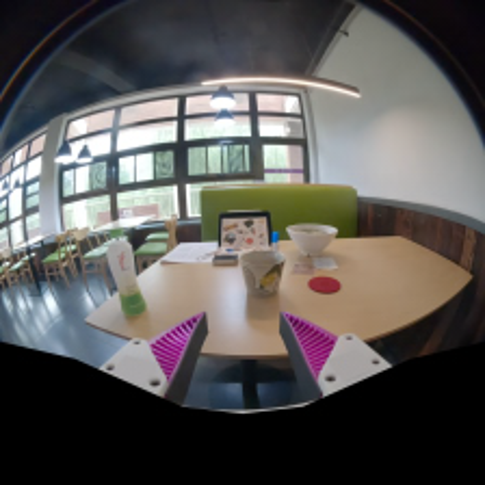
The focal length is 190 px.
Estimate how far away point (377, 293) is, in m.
0.35
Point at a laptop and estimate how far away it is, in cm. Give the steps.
Location: (245, 228)
Endpoints: (219, 230), (269, 230)
Span in the image = 269 − 219 = 50 px
True span ≈ 22.7 cm
Distance = focal length × true span / span in the image = 190 × 22.7 / 50 = 86.3 cm
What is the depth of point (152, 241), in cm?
232.8
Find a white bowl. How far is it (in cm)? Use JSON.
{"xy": [312, 239], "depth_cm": 60.4}
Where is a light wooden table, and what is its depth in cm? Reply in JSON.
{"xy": [379, 278], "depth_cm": 41.9}
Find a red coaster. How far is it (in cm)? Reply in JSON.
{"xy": [325, 284], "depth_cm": 43.0}
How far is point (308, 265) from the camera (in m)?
0.57
